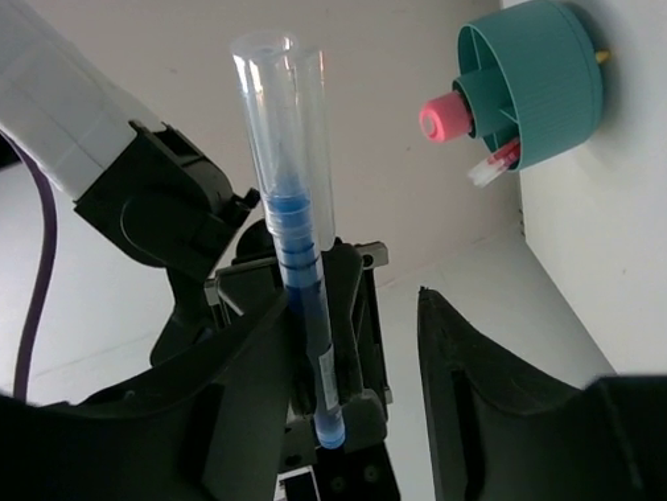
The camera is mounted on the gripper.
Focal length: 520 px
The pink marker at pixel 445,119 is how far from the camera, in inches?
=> 19 inches
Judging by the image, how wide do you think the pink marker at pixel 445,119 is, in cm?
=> 5 centimeters
